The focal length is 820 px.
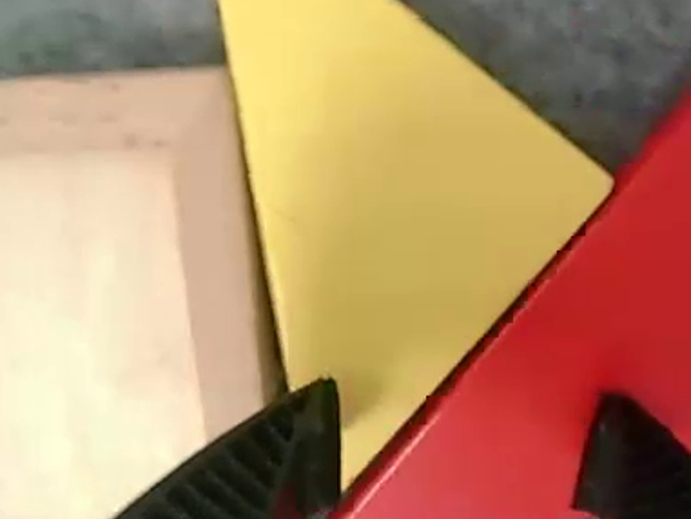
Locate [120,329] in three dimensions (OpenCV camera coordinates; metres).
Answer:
(-0.035, 0.011, 0.130)

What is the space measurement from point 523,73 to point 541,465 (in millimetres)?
59

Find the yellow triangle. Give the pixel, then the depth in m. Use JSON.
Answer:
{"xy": [365, 191], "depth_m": 0.114}

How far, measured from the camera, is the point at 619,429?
0.11 meters

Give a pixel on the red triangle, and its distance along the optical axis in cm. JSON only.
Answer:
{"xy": [655, 316], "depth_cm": 11.5}

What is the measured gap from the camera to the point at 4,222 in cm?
12.6

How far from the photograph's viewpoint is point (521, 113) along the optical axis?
4.27 inches

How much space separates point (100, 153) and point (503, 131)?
2.25 inches

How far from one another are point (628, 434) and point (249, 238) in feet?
0.19

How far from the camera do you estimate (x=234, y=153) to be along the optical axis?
11.3 centimetres

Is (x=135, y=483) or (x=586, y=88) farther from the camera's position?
(x=135, y=483)

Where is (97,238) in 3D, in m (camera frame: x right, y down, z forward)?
(-0.037, -0.003, 0.125)

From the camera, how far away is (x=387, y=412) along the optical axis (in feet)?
0.41

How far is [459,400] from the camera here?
0.398 ft

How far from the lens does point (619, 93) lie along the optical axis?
0.368ft

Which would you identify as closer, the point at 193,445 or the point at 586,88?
the point at 586,88

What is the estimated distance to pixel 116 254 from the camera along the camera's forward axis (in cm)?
12.6

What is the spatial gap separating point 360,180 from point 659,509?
0.06 metres
